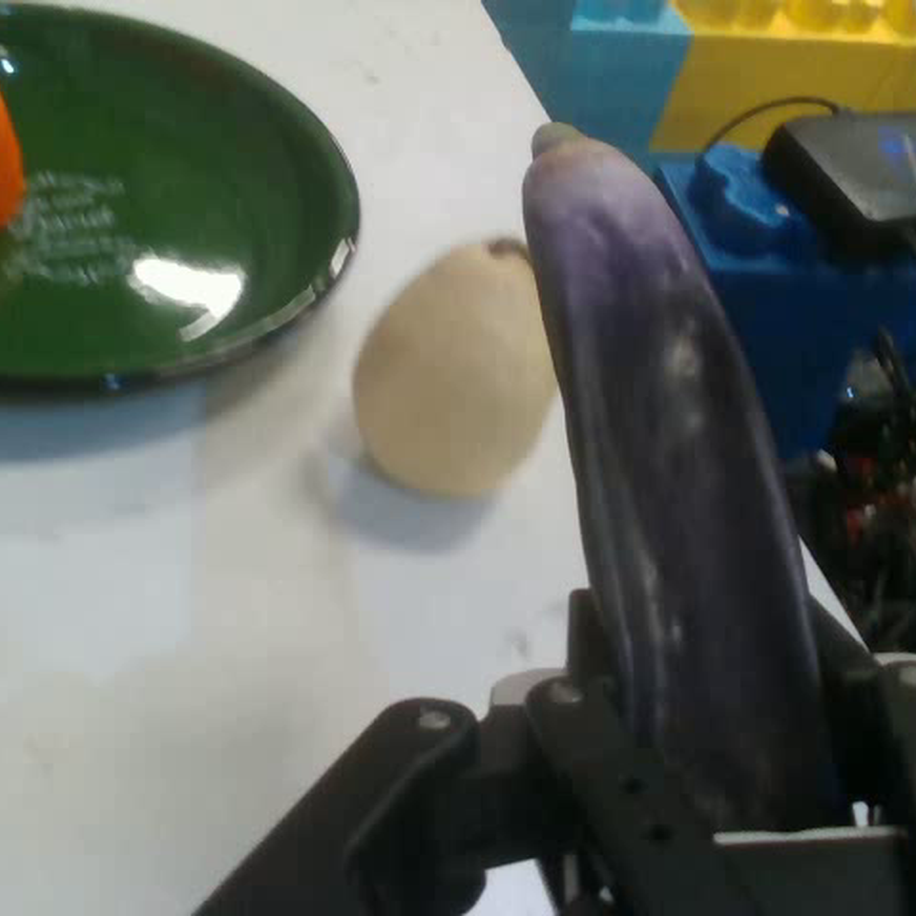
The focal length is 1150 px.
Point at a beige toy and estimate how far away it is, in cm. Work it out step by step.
Pixel: (453, 380)
Opposite edges: (425, 265), (476, 498)
Apparent size = √((476 − 425)² + (498 − 265)²) = 239 px
Real size ≈ 8.0 cm
Distance = focal length × real size ÷ apparent size = 1150 × 8.0 ÷ 239 = 38.5 cm
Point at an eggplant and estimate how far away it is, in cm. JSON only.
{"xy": [684, 497], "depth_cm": 16.0}
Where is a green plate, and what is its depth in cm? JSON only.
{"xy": [159, 212], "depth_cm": 46.0}
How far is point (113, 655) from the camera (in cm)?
33.1
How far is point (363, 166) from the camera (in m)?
0.523
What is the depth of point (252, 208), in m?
0.472
